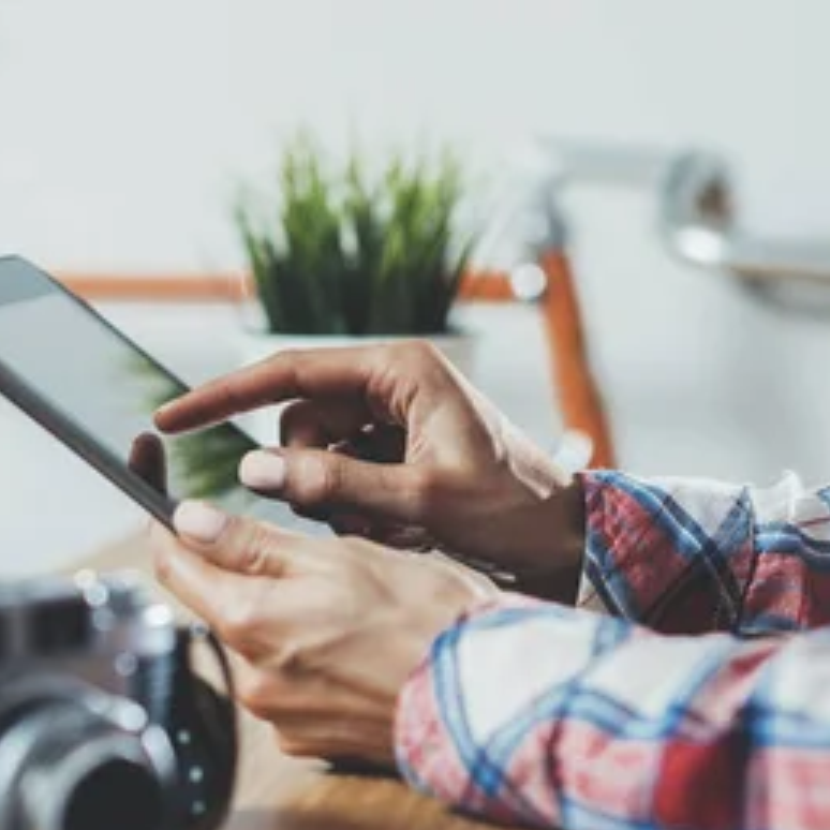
camera to the shirt cuff at x=432, y=719 distance pls
(in mm) A rough figure will do. Spell it out. One thousand sixty-six millimetres
Depth check: which is nearer the camera, the spot at x=397, y=673 or the camera lens? The camera lens
How far off is the spot at x=11, y=287 from whoever took this picture (mm)? A rough figure will do. Spell it out. One thousand two hundred eleven millimetres
what is distance of the white flower pot to the camera
(in mm) A rough figure will do. Spell it out. One thousand seven hundred forty-seven millimetres
